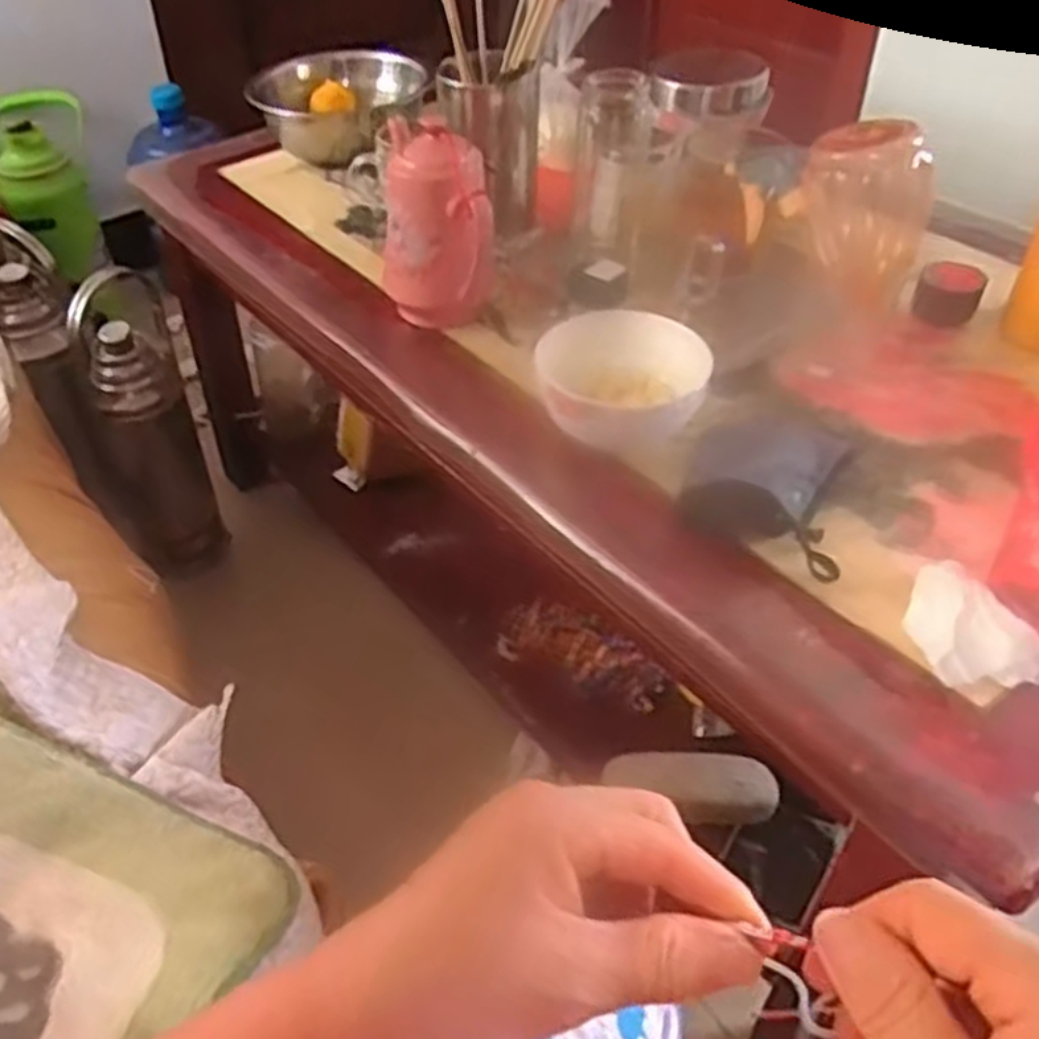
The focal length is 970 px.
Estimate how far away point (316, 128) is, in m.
1.167
